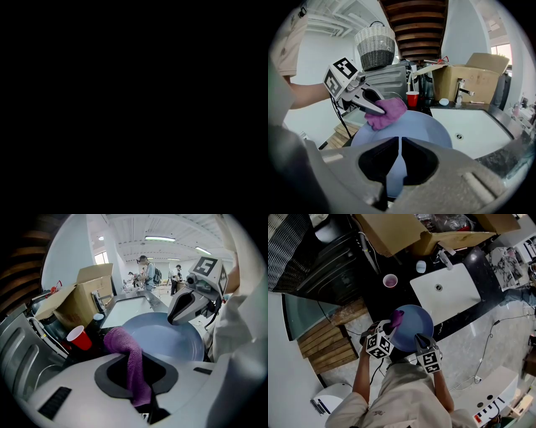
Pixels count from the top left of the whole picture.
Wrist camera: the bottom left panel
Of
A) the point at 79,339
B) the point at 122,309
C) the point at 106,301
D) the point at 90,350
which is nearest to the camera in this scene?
the point at 79,339

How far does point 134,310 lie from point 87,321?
38.8cm

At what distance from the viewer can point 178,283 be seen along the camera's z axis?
2.52 metres

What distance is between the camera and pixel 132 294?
0.73 meters

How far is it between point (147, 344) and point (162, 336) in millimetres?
61

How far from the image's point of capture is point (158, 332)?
21.6cm

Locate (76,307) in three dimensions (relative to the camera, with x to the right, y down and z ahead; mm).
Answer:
(-412, -90, 354)

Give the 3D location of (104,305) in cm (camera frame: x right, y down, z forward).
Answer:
(-29.3, -15.2, 59.0)

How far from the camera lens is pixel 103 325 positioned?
334mm

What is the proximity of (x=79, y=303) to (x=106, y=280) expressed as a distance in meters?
0.40

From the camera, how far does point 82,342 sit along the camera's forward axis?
0.574ft

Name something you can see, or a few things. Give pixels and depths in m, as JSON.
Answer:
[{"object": "plate", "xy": [167, 339], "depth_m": 0.187}, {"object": "cloth", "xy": [131, 360], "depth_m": 0.074}]

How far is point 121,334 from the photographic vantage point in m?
0.11

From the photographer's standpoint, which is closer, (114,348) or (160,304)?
(114,348)

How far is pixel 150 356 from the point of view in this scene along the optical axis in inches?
3.09

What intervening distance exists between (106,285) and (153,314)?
0.61 m

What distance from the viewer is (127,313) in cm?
39.8

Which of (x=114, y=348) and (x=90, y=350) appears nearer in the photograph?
(x=114, y=348)
